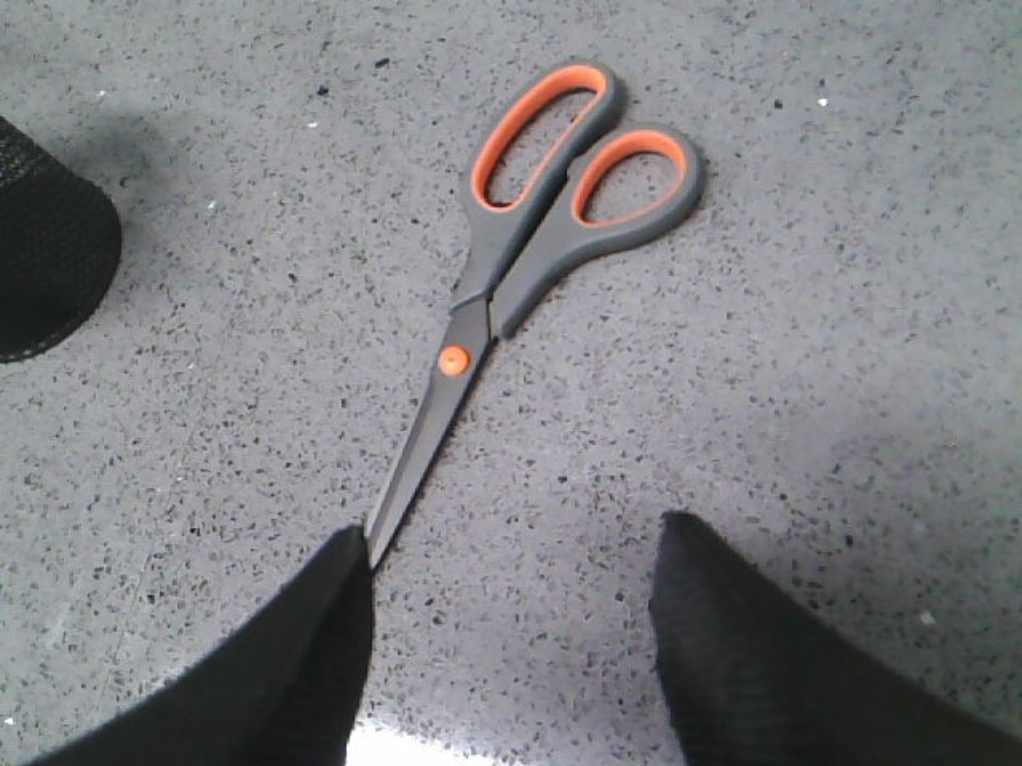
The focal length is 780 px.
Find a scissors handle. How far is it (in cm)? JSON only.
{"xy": [566, 240], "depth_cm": 26.5}
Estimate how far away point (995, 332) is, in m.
0.24
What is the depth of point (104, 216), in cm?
30.8
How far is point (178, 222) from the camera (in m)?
0.31
